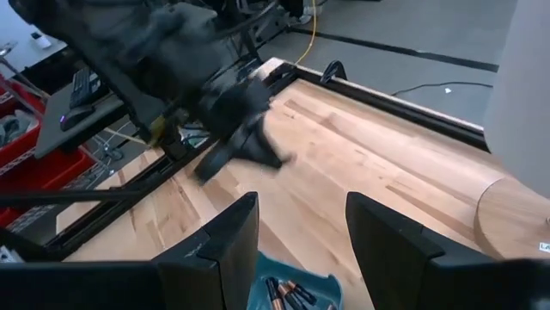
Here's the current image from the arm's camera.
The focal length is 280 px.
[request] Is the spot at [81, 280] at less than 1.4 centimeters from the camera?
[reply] no
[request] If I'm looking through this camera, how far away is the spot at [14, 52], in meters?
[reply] 2.183
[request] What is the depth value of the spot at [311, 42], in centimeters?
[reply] 284.9
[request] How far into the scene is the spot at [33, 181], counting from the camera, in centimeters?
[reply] 197.6
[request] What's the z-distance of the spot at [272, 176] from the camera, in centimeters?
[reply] 55.1
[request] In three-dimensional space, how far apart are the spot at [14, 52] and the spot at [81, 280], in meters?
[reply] 3.105
